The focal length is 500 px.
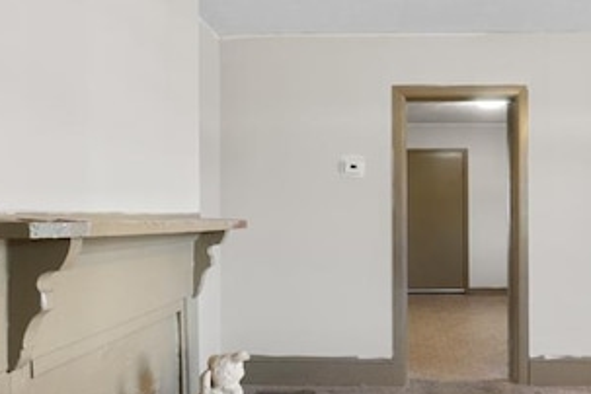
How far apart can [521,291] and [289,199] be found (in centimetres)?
163

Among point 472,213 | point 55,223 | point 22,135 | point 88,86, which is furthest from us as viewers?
point 472,213

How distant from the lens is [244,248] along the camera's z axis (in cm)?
342

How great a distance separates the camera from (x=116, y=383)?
4.52 ft

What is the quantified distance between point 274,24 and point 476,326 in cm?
342

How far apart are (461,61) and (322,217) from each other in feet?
4.51

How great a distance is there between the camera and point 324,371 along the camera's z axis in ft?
10.5

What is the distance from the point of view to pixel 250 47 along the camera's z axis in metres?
3.48

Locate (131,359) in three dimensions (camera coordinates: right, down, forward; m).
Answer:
(-0.43, 0.45, 1.46)

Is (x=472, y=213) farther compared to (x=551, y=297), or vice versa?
(x=472, y=213)

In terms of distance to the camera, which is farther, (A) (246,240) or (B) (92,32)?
(A) (246,240)

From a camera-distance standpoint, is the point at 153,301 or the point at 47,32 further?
the point at 153,301

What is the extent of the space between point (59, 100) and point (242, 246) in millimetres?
2305

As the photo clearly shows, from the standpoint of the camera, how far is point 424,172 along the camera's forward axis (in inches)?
267

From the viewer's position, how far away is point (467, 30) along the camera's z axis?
3.14m

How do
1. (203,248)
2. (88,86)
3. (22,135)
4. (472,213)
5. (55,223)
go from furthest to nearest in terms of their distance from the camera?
(472,213) > (203,248) > (88,86) > (22,135) > (55,223)

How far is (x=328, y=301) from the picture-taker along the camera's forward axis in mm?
3284

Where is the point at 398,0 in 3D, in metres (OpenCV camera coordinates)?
(0.59, -1.07, 2.77)

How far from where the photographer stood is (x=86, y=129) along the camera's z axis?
1287 millimetres

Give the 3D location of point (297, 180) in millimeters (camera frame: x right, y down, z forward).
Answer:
(45, -101, 3380)

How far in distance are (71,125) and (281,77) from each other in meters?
2.33

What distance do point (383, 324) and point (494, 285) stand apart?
4.19m

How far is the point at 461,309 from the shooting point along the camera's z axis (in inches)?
224
